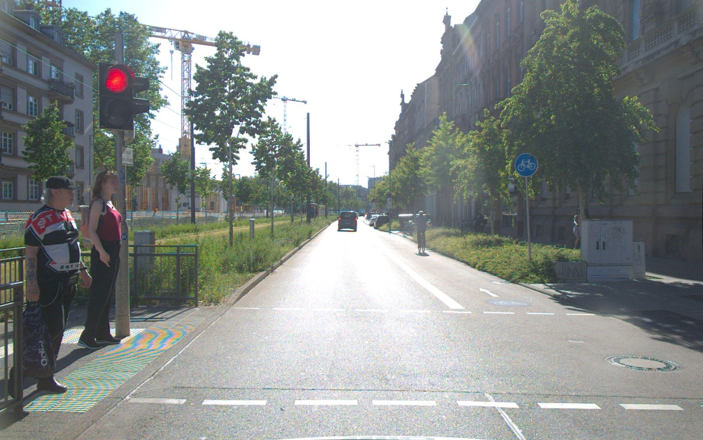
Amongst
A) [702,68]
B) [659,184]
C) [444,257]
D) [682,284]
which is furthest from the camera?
[444,257]

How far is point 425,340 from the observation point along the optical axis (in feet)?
24.2

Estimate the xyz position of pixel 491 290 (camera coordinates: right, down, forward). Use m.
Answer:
(2.88, 1.51, 12.62)

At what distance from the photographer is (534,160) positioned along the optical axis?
15.4 m

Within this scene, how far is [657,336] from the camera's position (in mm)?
7946

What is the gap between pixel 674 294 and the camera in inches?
454

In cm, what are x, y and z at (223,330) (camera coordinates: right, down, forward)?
(-175, 143, 776)

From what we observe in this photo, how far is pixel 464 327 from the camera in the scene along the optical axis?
27.3 feet

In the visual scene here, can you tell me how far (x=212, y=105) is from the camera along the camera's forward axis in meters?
15.8

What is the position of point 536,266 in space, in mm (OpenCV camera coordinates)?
(4598, 1203, 15120)

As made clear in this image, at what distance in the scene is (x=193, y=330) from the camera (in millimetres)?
7682

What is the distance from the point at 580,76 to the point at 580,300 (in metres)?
6.65

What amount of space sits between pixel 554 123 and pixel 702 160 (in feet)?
19.6

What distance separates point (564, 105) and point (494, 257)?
5.20 m

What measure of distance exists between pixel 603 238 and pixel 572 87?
377cm

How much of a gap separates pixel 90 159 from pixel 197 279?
174ft

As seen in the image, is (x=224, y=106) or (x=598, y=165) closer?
(x=598, y=165)

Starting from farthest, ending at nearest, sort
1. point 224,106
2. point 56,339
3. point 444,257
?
point 444,257
point 224,106
point 56,339

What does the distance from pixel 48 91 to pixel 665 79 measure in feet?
154

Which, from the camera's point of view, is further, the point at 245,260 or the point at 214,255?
the point at 245,260

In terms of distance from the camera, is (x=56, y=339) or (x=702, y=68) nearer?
(x=56, y=339)

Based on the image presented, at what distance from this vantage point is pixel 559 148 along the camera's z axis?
48.8ft

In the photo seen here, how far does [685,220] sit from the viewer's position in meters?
18.8
